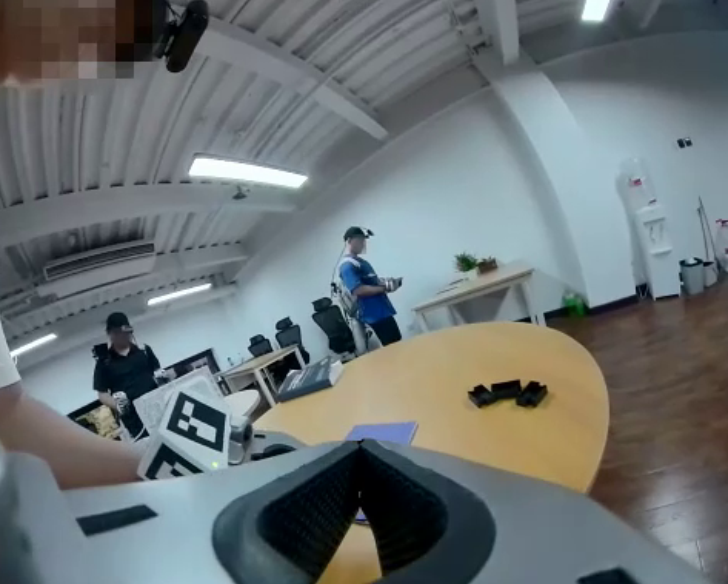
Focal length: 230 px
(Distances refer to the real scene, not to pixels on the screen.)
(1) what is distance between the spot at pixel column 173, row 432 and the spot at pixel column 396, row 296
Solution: approximately 306.8 centimetres
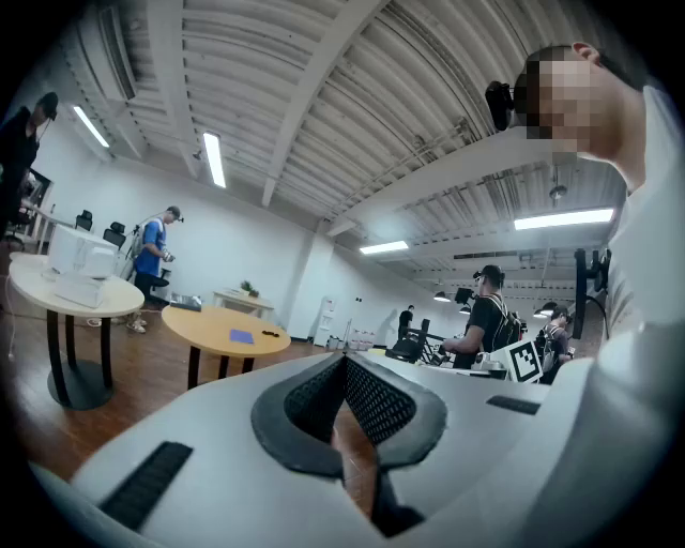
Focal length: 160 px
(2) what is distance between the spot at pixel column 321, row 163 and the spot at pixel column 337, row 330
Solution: approximately 391.9 centimetres
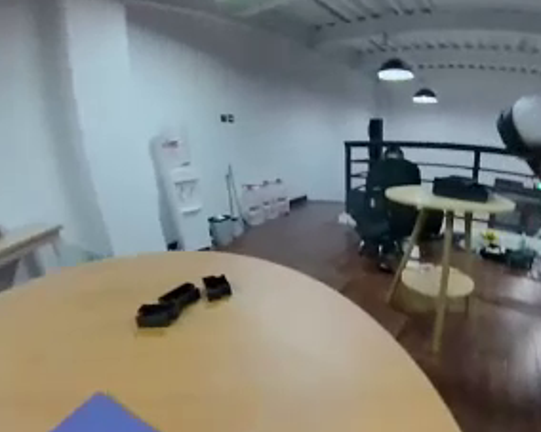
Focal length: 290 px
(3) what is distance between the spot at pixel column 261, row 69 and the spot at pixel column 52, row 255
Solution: approximately 346.3 centimetres
